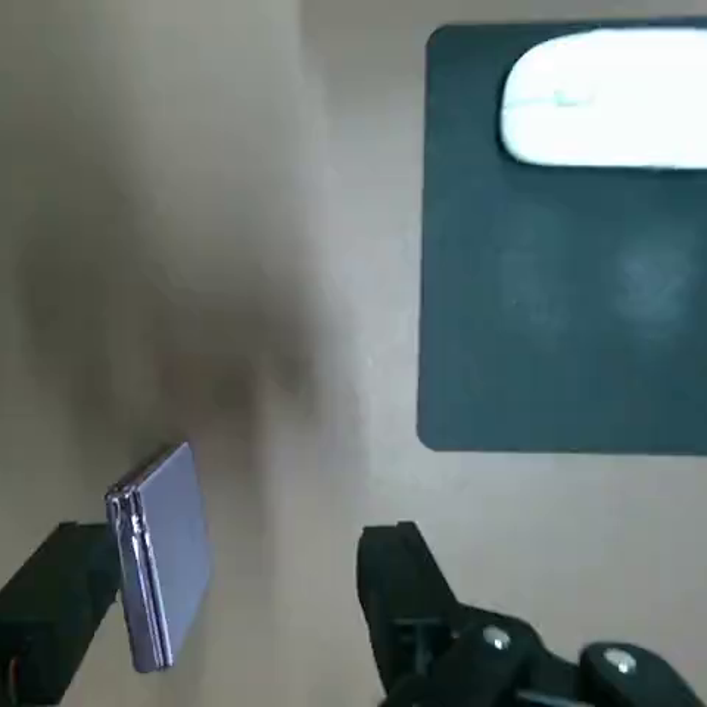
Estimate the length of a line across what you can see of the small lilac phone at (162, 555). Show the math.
Physical size ≈ 7.3 cm
Edge pixels: (147, 465), (179, 647)
Size in pixels = √((179 - 147)² + (647 - 465)²) = 185 px
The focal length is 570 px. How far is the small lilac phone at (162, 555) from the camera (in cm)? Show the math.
Depth = focal length · physical size / size in pixels = 570 · 7.3 / 185 = 22.5 cm
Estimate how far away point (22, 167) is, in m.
0.298
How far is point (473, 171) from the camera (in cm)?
28.0
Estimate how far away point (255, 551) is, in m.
0.306
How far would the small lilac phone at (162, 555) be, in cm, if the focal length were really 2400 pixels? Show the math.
Depth = focal length · physical size / size in pixels = 2400 · 7.3 / 185 = 94.7 cm
